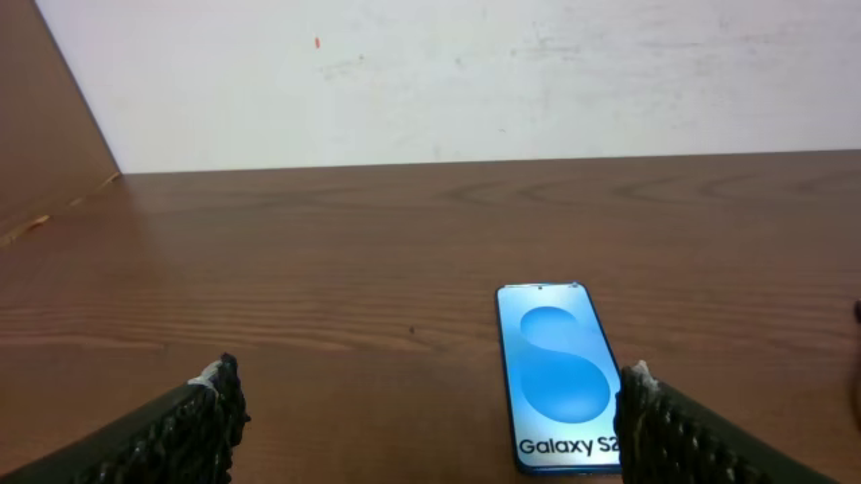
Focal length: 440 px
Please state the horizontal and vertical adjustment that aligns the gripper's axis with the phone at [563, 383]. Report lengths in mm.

84 right, 134 down

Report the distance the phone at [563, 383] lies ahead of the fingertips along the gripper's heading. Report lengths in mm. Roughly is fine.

142

